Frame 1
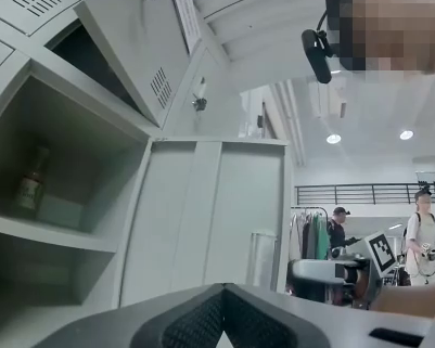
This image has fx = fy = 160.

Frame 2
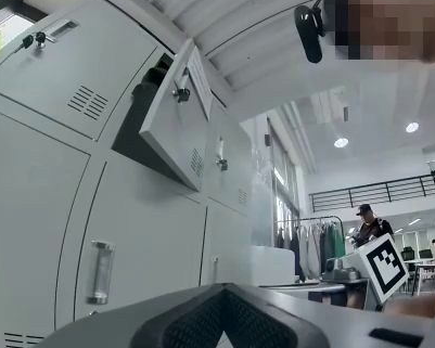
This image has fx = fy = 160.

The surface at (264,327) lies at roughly 0.2 feet from the camera.
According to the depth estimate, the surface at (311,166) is 20.1 feet from the camera.
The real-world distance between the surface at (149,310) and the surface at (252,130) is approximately 8.0 feet.
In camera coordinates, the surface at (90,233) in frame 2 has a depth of 0.7 feet.
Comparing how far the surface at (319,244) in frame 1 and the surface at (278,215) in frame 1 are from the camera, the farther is the surface at (319,244) in frame 1.
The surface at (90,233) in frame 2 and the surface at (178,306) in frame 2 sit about 0.8 feet from each other.
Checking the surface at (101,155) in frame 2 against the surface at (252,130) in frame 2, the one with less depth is the surface at (101,155) in frame 2.
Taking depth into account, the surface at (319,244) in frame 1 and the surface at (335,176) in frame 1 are 16.8 feet apart.
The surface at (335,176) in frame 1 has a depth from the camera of 17.7 feet.
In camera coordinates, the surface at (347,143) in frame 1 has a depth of 15.6 feet.
